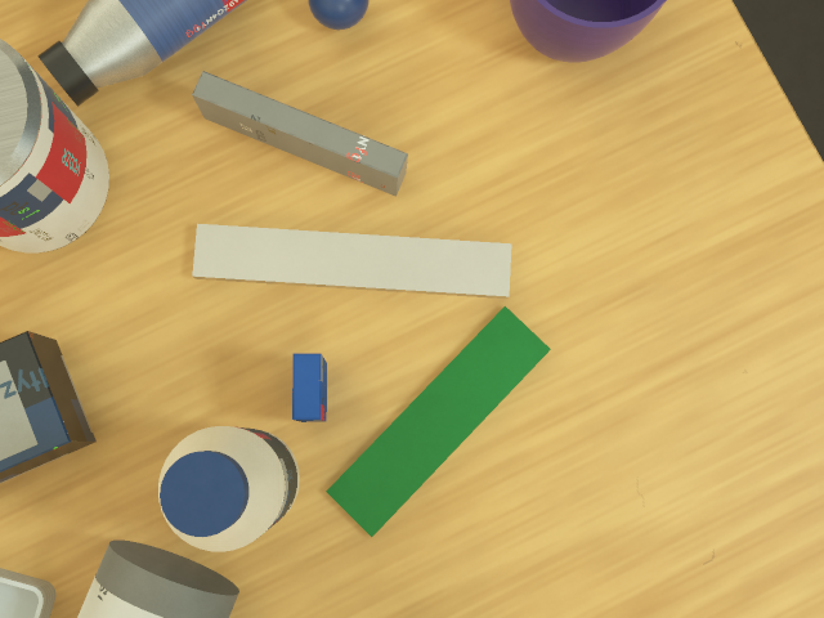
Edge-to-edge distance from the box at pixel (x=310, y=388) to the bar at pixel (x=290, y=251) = 38 mm
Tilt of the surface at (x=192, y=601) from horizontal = 32°
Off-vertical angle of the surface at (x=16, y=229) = 0°
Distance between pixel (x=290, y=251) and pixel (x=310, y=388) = 84 mm
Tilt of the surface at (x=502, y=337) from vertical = 90°
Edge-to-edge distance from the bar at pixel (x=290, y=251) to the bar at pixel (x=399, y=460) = 4 mm
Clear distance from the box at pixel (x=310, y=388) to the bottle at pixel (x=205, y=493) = 13 mm
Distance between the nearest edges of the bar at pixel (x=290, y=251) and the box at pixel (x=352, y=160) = 22 mm
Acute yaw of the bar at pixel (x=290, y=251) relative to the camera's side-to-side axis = 3°
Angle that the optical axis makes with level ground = 82°
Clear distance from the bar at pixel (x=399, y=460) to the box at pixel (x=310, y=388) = 23 mm
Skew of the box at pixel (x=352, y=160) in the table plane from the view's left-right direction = 22°
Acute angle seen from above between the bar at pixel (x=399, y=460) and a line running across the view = 46°
